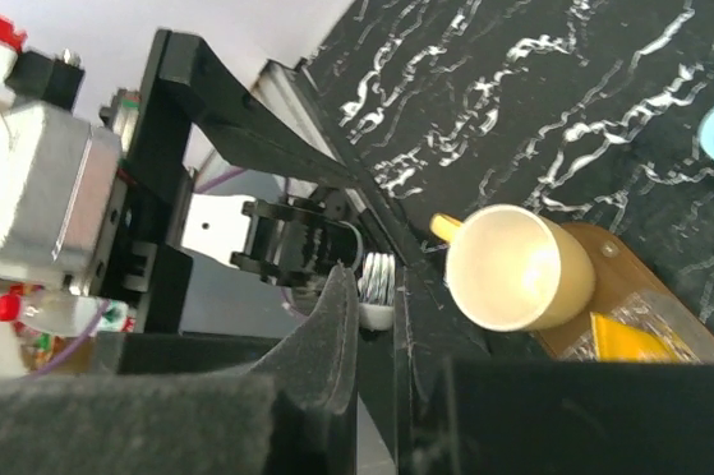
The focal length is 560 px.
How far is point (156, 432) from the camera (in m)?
0.031
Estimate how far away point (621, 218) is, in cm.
44.4
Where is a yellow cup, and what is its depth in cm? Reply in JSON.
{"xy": [517, 263], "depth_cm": 37.7}
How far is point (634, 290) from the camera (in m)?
0.400
